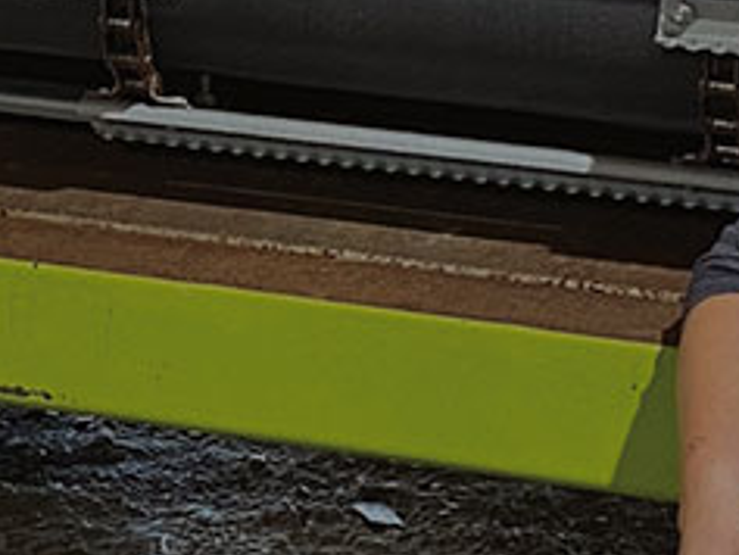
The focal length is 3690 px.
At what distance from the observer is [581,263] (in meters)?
2.75

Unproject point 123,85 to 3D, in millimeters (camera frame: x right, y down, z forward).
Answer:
(-193, -150, 2891)

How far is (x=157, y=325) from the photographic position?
105 inches

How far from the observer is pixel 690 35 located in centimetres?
263

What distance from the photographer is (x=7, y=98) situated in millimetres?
2944

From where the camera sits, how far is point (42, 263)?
2700mm

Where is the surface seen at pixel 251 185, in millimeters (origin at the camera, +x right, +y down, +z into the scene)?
(-93, -73, 2910)

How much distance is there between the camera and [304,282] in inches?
106

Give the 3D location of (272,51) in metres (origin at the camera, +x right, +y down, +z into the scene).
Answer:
(-0.07, -0.17, 2.84)

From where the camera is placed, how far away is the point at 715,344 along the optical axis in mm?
2302

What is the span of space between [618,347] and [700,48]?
234 millimetres

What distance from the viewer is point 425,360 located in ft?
8.53

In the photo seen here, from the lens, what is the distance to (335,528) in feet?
12.7

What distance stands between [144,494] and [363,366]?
52.4 inches
